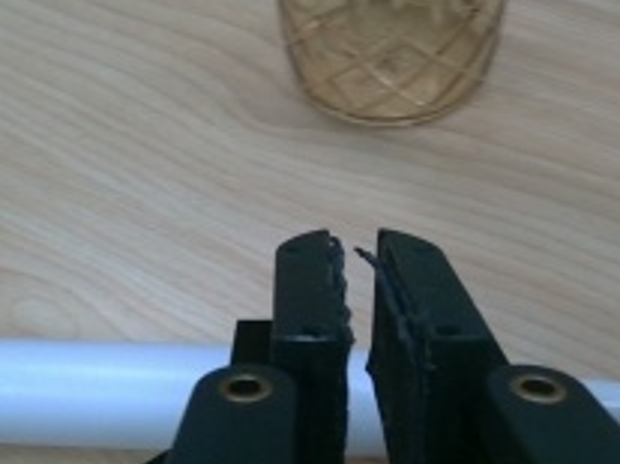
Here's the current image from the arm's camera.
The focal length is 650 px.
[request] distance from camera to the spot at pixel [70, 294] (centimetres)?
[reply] Approximately 18.8 cm.
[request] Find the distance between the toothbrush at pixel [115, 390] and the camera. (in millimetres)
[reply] 150 mm from the camera.
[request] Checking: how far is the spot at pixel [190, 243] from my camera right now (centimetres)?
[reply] Around 19.5 cm.
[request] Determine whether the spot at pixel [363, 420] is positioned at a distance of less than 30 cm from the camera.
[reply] yes
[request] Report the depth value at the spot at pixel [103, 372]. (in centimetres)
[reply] Estimated at 15.2 cm.
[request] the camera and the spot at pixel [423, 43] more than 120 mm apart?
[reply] yes
